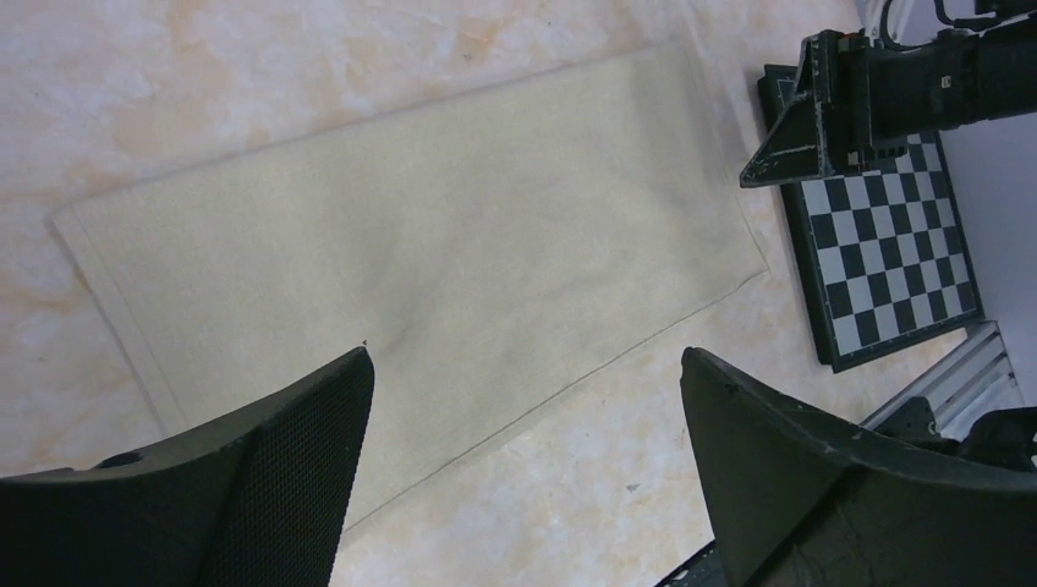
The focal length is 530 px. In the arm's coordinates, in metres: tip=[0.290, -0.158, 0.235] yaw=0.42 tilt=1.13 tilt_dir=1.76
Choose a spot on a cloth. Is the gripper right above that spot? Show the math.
Cloth: at (487, 232)
Going straight down, the gripper lands at: (382, 385)
Gap right in the picture ≈ 0.069 m
Gap up in the picture ≈ 0.113 m
Picture right, in the arm's axes = (cos(yaw), sin(yaw)) = (cos(0.42), sin(0.42)) = (0.913, 0.408)
Picture up, in the arm's axes = (-sin(yaw), cos(yaw)) = (-0.408, 0.913)
Move = gap right × picture right + gap up × picture up = 0.069 × (0.913, 0.408) + 0.113 × (-0.408, 0.913) = (0.017, 0.131) m
Goal = tip + move = (0.290, -0.158) + (0.017, 0.131) = (0.307, -0.027) m
Distance to move = √(0.017² + 0.131²) = 0.132 m
Lined up (within 0.02 m)? 0.132 ≥ 0.02, so no
